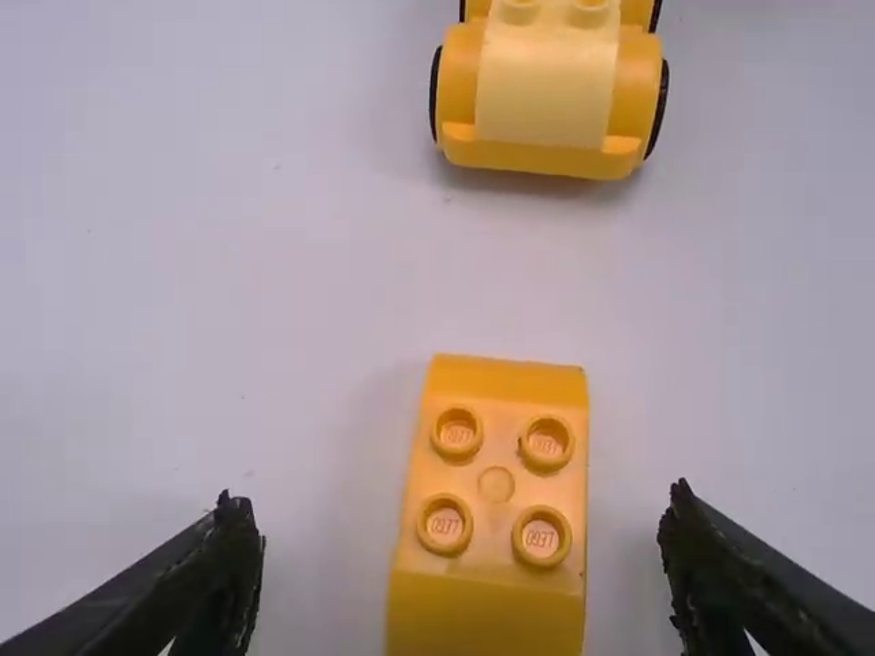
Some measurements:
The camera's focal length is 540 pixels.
Robot, is the yellow block at x=490, y=554 under 1 in from your finger tips?
Options: No | Yes
Answer: Yes
